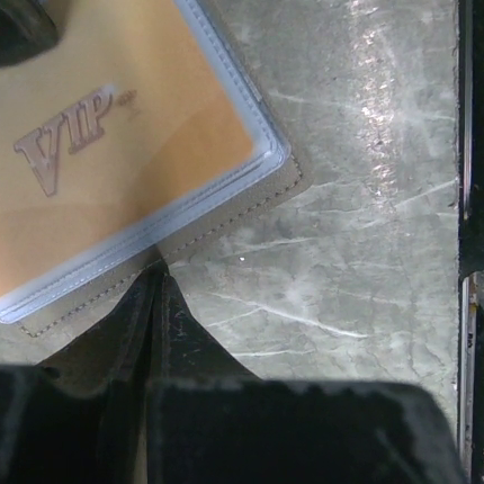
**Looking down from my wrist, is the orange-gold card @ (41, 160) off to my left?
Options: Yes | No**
Yes

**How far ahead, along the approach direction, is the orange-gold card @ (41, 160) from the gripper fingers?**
0.8 cm.

